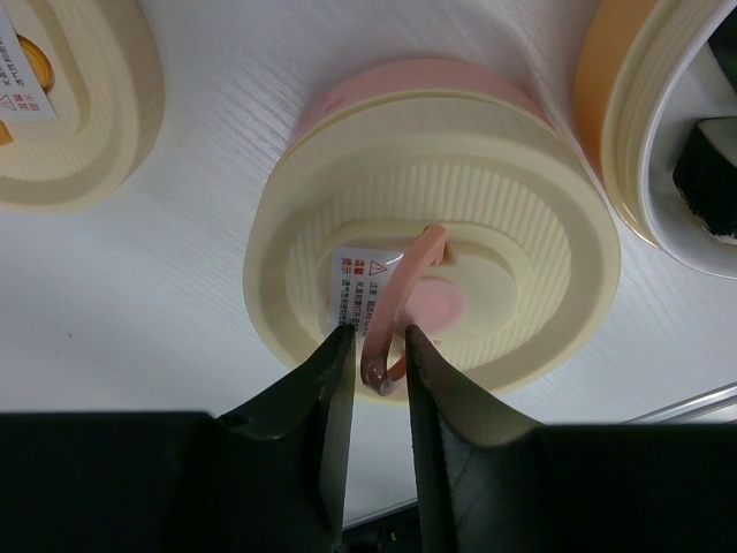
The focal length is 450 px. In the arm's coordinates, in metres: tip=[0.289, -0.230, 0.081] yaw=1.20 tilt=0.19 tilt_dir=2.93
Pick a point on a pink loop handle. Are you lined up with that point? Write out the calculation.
Pink loop handle: at (401, 294)
Spot straight below the gripper: (377, 335)
Gap right in the image: about 0.008 m
Gap up in the image: about 0.024 m
Image right, in the arm's axes = (cos(yaw), sin(yaw)) = (cos(1.20), sin(1.20)) = (0.362, 0.932)
Image up, in the arm's axes = (-sin(yaw), cos(yaw)) = (-0.932, 0.362)
Move = gap right * image right + gap up * image up = 0.008 * (0.362, 0.932) + 0.024 * (-0.932, 0.362) = (-0.019, 0.016) m
Target = tip + move = (0.289, -0.230) + (-0.019, 0.016) = (0.270, -0.214) m
Length of the move = sqrt((-0.019)^2 + 0.016^2) = 0.025 m
Lined up (within 0.02 m)? 0.025 >= 0.02, so no
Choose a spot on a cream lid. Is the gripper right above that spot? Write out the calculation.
Cream lid: at (484, 202)
Spot straight below the gripper: (377, 335)
Gap right in the image: about 0.030 m
Gap up in the image: about 0.048 m
Image right, in the arm's axes = (cos(yaw), sin(yaw)) = (cos(1.20), sin(1.20)) = (0.362, 0.932)
Image up, in the arm's axes = (-sin(yaw), cos(yaw)) = (-0.932, 0.362)
Move = gap right * image right + gap up * image up = 0.030 * (0.362, 0.932) + 0.048 * (-0.932, 0.362) = (-0.034, 0.045) m
Target = tip + move = (0.289, -0.230) + (-0.034, 0.045) = (0.255, -0.185) m
Length of the move = sqrt((-0.034)^2 + 0.045^2) = 0.056 m
Lined up (within 0.02 m)? 0.056 >= 0.02, so no
